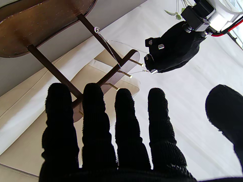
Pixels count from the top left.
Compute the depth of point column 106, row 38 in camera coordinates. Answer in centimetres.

Approx. 56.6 cm.

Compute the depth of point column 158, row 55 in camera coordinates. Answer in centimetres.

Approx. 31.5 cm.

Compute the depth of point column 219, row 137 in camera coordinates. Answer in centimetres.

Approx. 63.3 cm.

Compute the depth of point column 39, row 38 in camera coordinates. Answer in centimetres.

Approx. 29.9 cm.

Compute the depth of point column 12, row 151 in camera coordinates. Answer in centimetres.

Approx. 41.8 cm.

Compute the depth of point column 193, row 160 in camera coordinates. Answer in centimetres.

Approx. 54.4 cm.

